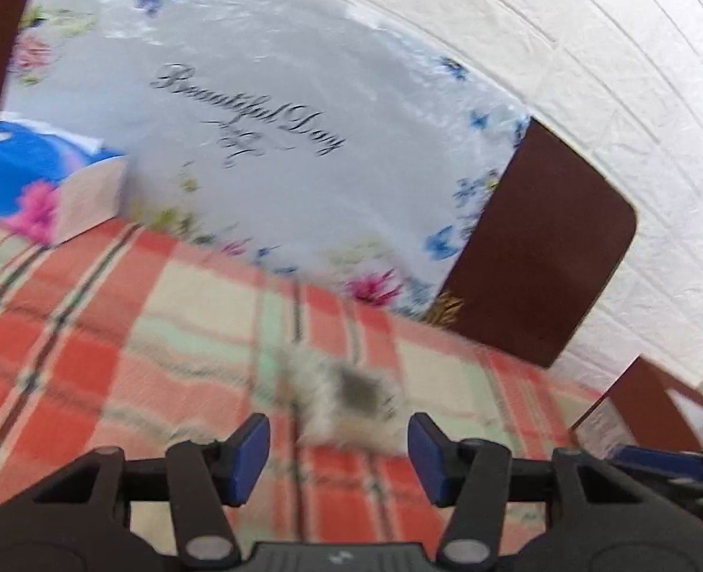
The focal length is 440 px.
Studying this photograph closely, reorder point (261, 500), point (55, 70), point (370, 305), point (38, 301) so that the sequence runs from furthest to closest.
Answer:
point (370, 305) > point (55, 70) > point (38, 301) > point (261, 500)

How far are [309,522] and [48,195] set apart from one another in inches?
10.33

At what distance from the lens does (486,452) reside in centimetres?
9.4

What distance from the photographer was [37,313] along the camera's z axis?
204mm

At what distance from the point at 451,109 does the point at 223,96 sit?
19.9 centimetres

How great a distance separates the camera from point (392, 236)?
41.5 centimetres

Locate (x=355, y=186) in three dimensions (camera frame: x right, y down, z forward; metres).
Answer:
(0.004, -0.090, 0.388)

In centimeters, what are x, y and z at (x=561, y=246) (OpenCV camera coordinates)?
(23.4, -4.7, 44.7)

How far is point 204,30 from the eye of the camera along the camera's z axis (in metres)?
0.30

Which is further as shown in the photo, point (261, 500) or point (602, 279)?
point (602, 279)

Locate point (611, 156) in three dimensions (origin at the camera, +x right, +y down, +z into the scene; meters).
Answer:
(0.302, -0.156, 0.428)

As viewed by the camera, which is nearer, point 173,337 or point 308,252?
point 173,337

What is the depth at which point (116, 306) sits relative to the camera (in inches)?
9.67

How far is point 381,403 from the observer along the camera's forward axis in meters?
0.26

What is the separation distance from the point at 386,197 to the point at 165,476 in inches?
13.56

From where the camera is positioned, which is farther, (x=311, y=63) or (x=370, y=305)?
(x=370, y=305)

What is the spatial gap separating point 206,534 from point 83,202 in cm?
29.9

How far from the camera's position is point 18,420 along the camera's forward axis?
14.8cm

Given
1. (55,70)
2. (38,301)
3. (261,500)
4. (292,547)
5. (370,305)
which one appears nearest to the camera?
(292,547)

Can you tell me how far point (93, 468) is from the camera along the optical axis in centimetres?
7.6

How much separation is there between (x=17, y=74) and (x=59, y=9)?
0.07 metres

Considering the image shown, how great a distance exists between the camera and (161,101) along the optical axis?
0.32 m

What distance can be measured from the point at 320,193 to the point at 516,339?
28.8cm
